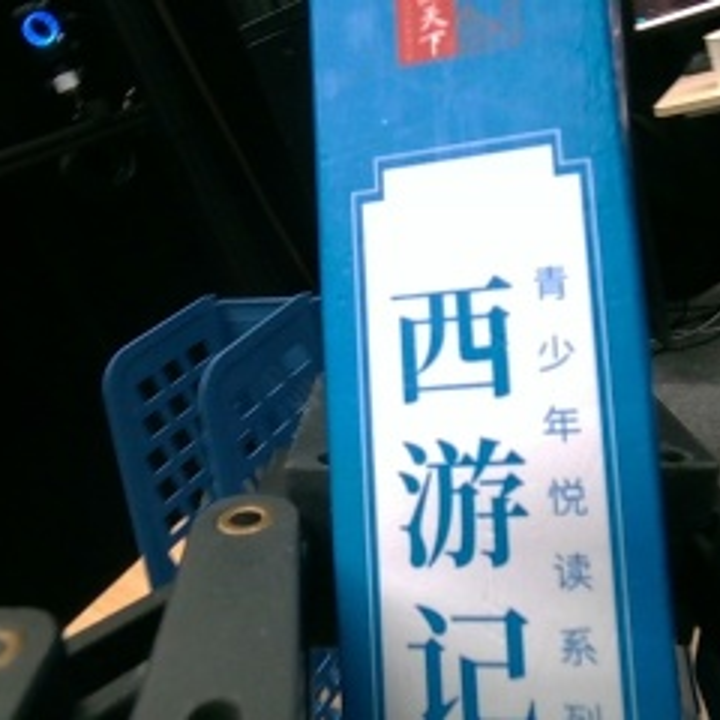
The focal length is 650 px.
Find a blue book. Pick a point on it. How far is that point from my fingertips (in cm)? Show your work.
Where the fingertips would meet: at (467, 397), depth: about 11.2 cm
Blue book: at (499, 514), depth: about 6.8 cm
Ahead = object depth - fingertip depth = 6.8 - 11.2 = -4.4 cm
Right of the fingertips: about 0.0 cm
Down from the fingertips: about 1.0 cm
Straight-line distance = sqrt(ahead^2 + right^2 + down^2) = sqrt((-4.4)^2 + 0.0^2 + 1.0^2) = 4.5 cm
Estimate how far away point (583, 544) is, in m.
0.066
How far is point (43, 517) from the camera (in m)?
1.311
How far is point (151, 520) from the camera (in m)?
0.359
